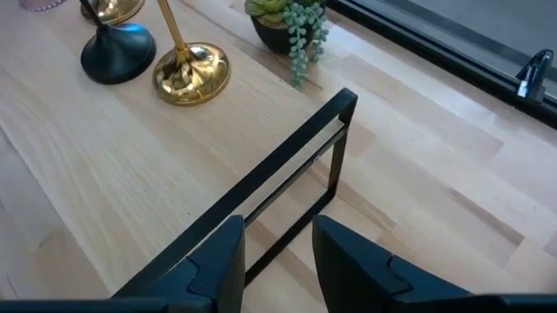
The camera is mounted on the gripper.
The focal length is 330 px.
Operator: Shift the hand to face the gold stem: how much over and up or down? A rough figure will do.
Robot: Left by 7 cm; up by 8 cm
